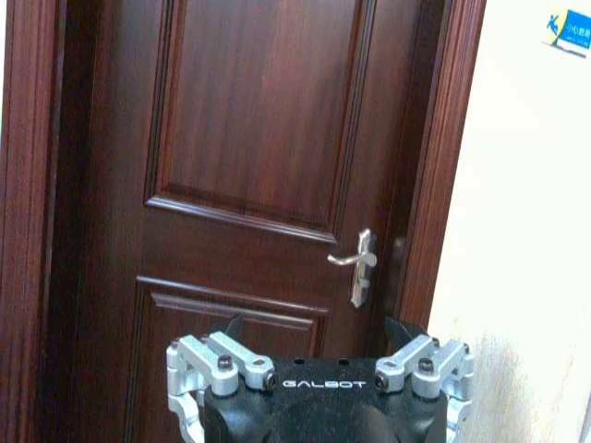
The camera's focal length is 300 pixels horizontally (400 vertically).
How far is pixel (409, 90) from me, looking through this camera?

Somewhere near 68.9 centimeters.

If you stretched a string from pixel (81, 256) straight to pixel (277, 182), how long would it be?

Roughly 43.1 centimeters.

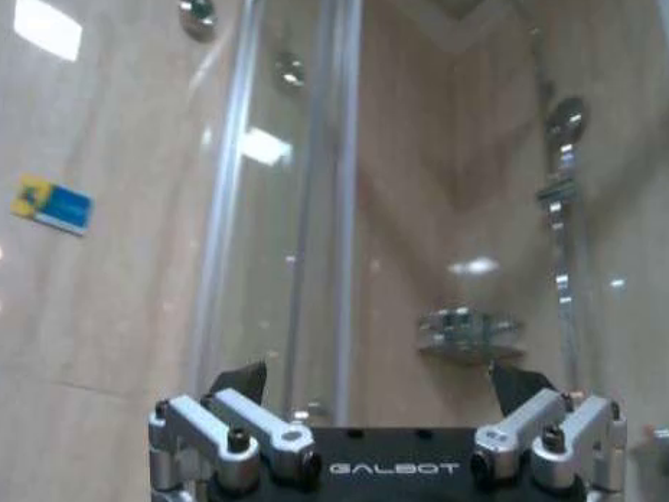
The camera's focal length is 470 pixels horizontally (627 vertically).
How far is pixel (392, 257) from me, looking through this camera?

Somewhere near 135.2 centimeters.

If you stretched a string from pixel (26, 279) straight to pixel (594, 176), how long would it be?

Roughly 138.2 centimeters.

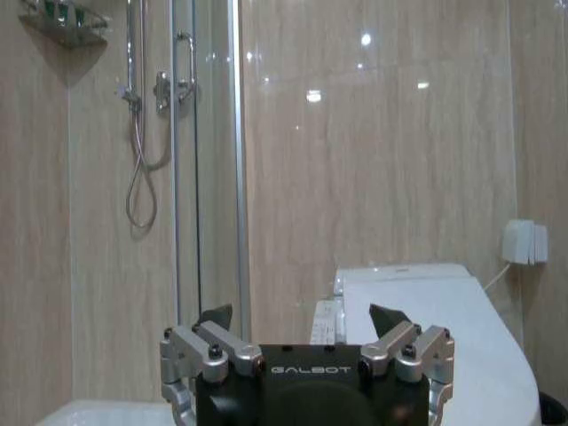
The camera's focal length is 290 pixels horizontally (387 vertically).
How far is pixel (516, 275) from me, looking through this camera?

Somewhere near 112.1 centimeters.

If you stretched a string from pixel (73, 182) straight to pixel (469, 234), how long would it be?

Roughly 180.6 centimeters.

